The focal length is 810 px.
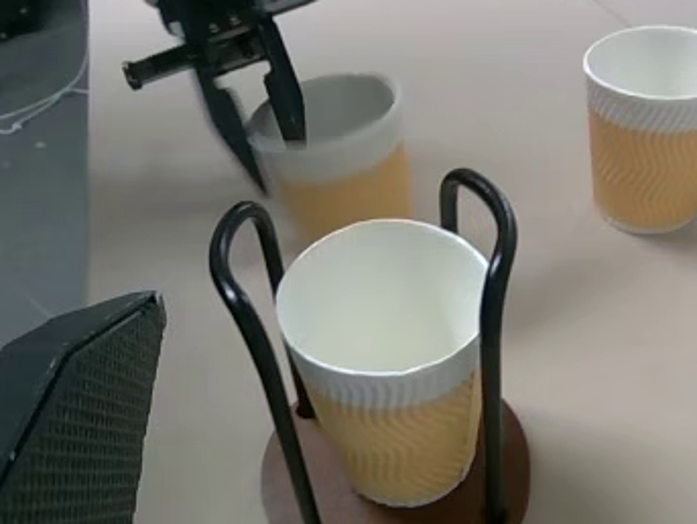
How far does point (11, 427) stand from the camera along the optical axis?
6.7 cm

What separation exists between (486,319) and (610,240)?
0.204 meters

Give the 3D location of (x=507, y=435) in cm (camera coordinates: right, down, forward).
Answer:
(6.3, 6.9, 32.1)

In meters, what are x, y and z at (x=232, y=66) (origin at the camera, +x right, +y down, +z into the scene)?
(-0.056, -0.096, 0.389)

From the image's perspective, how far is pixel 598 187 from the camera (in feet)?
1.371

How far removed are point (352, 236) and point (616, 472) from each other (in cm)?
13.8

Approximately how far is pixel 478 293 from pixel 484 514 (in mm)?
91

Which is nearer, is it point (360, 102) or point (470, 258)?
point (470, 258)

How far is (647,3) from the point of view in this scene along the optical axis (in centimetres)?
61.9

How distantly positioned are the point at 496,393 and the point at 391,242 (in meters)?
0.064

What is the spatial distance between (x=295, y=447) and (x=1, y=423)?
0.657 ft

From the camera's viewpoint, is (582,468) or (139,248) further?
(139,248)

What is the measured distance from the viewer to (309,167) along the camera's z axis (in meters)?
0.368

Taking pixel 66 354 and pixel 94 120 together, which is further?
pixel 94 120

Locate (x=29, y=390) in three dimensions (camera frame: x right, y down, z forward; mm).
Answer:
(-28, 11, 71)

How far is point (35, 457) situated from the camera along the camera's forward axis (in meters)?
0.067

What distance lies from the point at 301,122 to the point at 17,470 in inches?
13.10

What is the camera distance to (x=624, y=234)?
0.411 m

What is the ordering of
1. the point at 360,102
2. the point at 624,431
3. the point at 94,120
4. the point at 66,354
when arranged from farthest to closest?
the point at 94,120 > the point at 360,102 > the point at 624,431 > the point at 66,354

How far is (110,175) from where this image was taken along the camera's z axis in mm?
513

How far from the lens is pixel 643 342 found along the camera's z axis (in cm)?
35.6

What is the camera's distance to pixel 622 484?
0.304 m

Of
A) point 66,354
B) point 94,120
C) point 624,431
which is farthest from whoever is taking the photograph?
point 94,120
